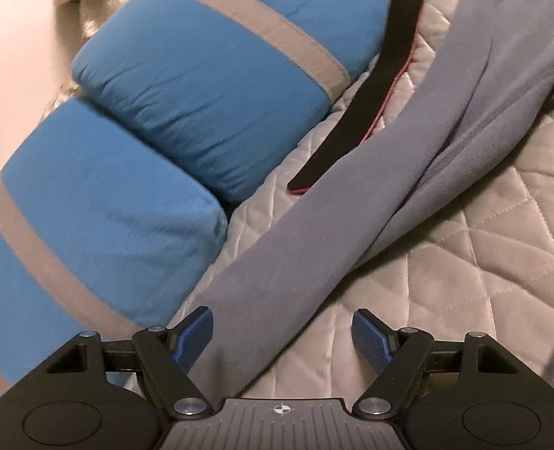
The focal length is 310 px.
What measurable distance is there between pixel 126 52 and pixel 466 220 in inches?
15.72

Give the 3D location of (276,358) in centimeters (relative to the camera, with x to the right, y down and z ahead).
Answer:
(0.0, 7.8, 17.4)

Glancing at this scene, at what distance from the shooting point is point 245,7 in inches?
12.73

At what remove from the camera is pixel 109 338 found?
0.331 metres

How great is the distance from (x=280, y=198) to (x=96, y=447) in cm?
26.2

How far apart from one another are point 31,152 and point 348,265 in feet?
1.375

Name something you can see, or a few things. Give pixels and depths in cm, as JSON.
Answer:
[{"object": "pale quilt", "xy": [473, 253], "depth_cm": 11.9}]

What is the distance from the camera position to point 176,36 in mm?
320

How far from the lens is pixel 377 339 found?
0.331 feet

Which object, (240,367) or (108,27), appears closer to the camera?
(240,367)

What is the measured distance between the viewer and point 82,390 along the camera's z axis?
0.183ft

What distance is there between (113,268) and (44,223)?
4.39 inches

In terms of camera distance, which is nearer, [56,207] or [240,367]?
[240,367]

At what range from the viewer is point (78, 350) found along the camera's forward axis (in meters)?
0.079

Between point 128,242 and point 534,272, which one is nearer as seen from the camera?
point 534,272

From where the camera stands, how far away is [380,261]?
6.15 inches

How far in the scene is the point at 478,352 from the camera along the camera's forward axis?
0.076 m

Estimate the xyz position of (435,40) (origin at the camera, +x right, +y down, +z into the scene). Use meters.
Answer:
(0.163, -0.195, 0.256)
